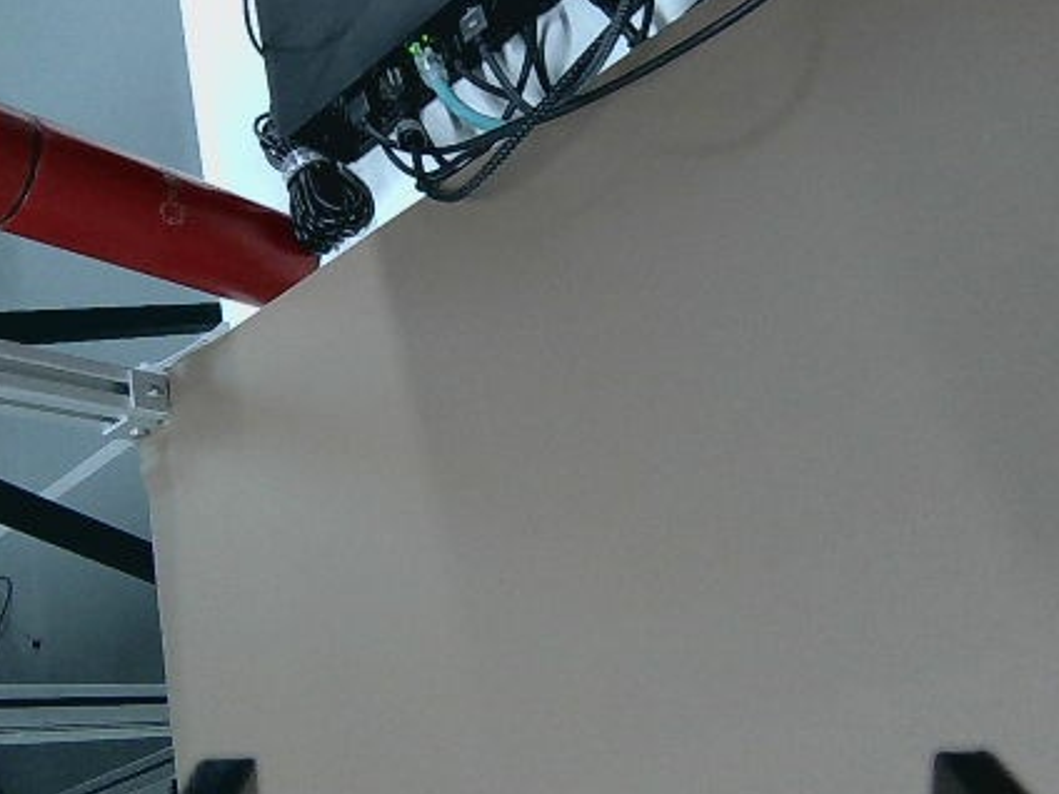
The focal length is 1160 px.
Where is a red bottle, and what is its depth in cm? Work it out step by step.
Location: (113, 200)
Edge pixels: (102, 260), (141, 160)
Size in the image = √((141 - 102)² + (260 - 160)²) = 107 px
Actual size ≈ 5.8 cm
Depth = focal length · actual size / size in the image = 1160 · 5.8 / 107 = 62.9 cm
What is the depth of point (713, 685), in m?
0.434
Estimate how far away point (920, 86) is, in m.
0.422
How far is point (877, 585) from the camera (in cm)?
40.1
